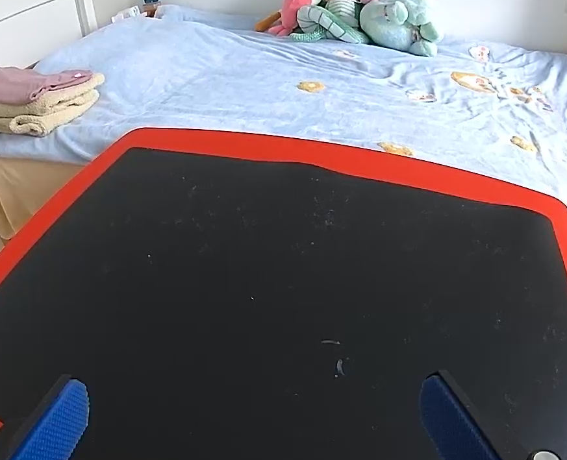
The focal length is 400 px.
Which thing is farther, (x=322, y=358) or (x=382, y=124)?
(x=382, y=124)

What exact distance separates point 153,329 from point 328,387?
6.44 inches

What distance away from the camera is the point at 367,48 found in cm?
122.2

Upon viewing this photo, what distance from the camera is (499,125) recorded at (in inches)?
32.62

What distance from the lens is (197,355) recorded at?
32.1 cm

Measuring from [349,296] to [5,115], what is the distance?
90.0cm

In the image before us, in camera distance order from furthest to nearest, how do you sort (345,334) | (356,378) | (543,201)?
(543,201) > (345,334) > (356,378)

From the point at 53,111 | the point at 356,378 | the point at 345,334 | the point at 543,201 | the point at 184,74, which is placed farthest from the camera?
the point at 184,74

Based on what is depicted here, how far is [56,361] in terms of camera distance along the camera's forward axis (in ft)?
1.014

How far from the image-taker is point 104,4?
1.650m

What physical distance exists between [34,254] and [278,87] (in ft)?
2.318

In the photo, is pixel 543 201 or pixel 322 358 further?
pixel 543 201

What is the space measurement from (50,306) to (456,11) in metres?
1.623

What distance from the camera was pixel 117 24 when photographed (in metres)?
1.285

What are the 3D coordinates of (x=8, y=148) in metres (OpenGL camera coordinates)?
(-0.659, 0.215, -0.795)

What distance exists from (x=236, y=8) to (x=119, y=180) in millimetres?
1365

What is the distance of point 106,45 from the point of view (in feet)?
3.646

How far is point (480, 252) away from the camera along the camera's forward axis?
414 mm

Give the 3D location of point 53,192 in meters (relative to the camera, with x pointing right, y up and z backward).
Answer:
(-0.532, 0.099, -0.824)

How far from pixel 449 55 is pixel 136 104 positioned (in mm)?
1055

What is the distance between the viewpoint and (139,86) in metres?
0.969

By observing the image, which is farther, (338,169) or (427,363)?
(338,169)

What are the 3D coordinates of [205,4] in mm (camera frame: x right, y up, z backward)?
(-325, 1019, -1571)
